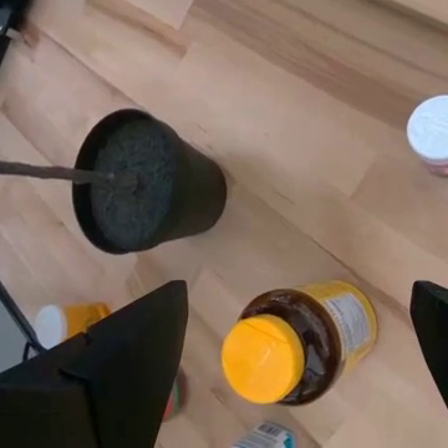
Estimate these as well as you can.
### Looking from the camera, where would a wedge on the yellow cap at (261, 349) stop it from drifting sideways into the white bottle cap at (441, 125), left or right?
right

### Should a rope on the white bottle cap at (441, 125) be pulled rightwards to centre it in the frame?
no

